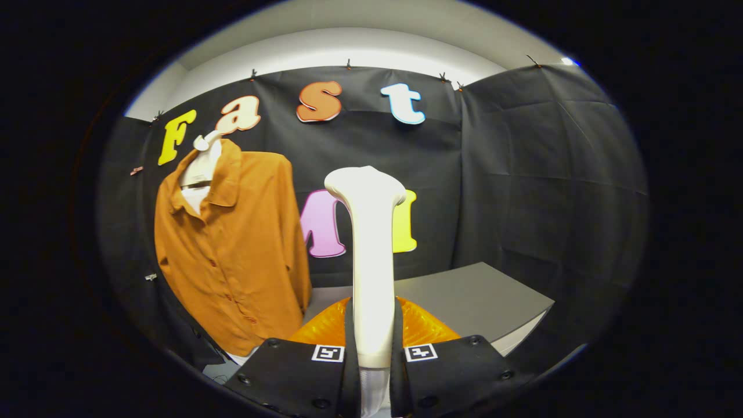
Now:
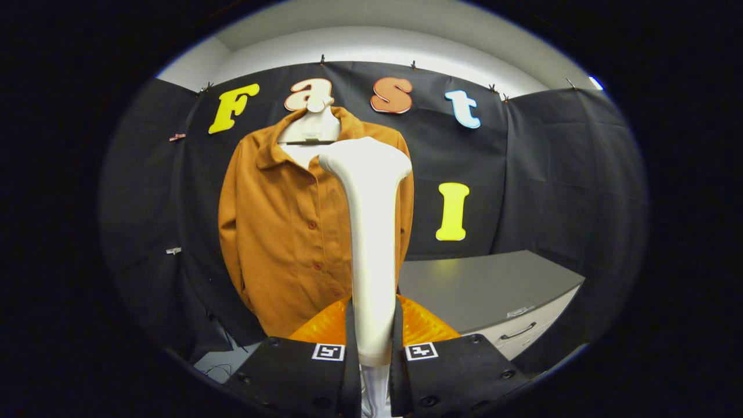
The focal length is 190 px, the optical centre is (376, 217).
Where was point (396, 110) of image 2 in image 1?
[324, 117]
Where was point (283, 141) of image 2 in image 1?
[184, 185]
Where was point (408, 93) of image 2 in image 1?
[337, 96]
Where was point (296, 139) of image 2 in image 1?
[191, 182]
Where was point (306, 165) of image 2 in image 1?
[197, 209]
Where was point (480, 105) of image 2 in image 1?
[426, 97]
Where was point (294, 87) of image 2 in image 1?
[224, 109]
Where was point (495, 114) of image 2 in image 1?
[445, 105]
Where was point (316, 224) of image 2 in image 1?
[215, 262]
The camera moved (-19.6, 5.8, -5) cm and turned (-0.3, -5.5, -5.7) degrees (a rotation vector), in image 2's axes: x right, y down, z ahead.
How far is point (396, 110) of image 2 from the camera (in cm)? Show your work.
In image 1: (324, 117)
Lens distortion: too large to triangulate
Depth ≈ 72.4 cm
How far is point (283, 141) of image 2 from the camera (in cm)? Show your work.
In image 1: (184, 185)
Lens distortion: too large to triangulate
Depth ≈ 34.3 cm
